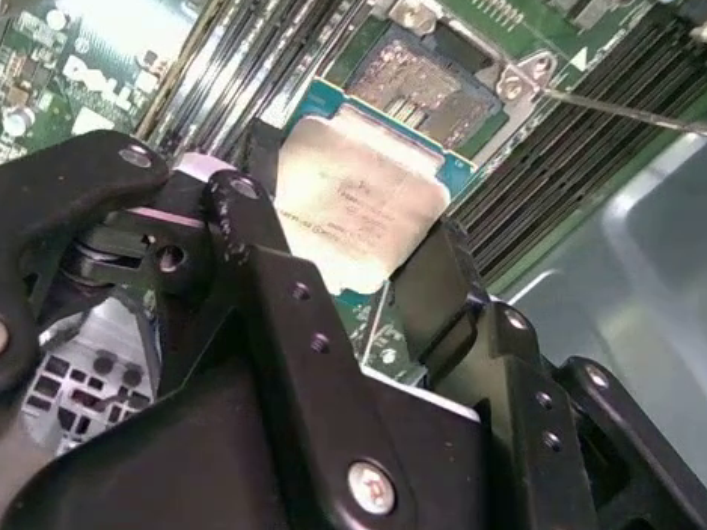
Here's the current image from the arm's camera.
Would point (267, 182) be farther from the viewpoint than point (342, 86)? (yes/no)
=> no
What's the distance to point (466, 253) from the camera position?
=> around 5.6 in
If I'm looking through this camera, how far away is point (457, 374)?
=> around 4.6 in
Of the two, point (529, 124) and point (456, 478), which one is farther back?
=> point (529, 124)
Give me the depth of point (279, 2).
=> around 7.7 in
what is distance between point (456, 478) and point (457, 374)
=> around 1.4 in
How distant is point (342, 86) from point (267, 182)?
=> around 4.1 in
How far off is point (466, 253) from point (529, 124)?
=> around 4.2 in
